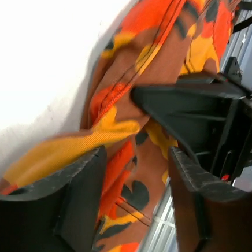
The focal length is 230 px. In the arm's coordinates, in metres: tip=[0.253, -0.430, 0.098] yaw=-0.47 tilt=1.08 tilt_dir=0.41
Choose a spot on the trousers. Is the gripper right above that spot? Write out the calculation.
Trousers: pixel (137, 77)
Where the gripper would land: (111, 146)
Error right in the image ≈ 0.021 m
Error up in the image ≈ 0.049 m
Image right, in the arm's axes = (cos(yaw), sin(yaw)) = (cos(-0.47), sin(-0.47)) = (0.892, -0.453)
Image up, in the arm's axes = (-sin(yaw), cos(yaw)) = (0.453, 0.892)
Move = error right × image right + error up × image up = 0.021 × (0.892, -0.453) + 0.049 × (0.453, 0.892) = (0.041, 0.034) m
Goal = tip + move = (0.253, -0.430) + (0.041, 0.034) = (0.294, -0.396) m
Distance to move = √(0.041² + 0.034²) = 0.053 m
Lined up (within 0.02 m)? 0.053 ≥ 0.02, so no
